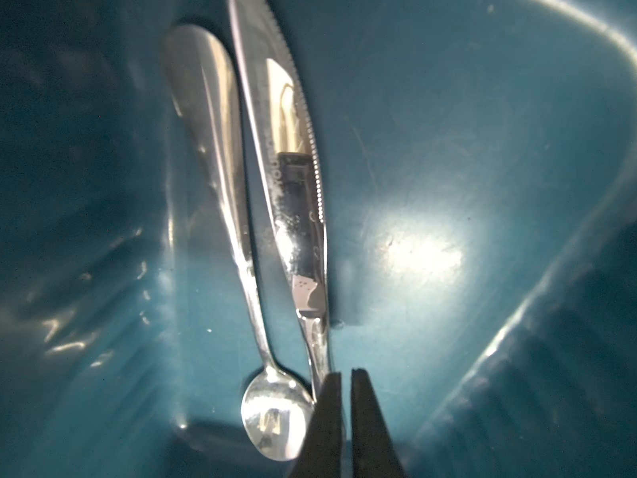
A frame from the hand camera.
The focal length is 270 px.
Query: Camera distance of the spoon at (210, 165) (millimeters)?
Result: 82
Query: What's the difference between how far the spot at pixel (485, 297) is and how far the knife at (285, 186) is from the camera (millimeters)?
Result: 21
Query: Say how much deeper the spot at pixel (456, 298) sits than the spot at pixel (361, 142). Measure in millimeters.
Result: 24
Query: How far does the camera sit from the dark teal tray at (471, 165) (millimeters)?
Result: 74
Query: Estimate the distance between the camera and the spot at pixel (163, 70). Measure in millimeters.
Result: 69
Query: At what distance from the camera does the spot at pixel (90, 122) appear (millimeters)?
Result: 70
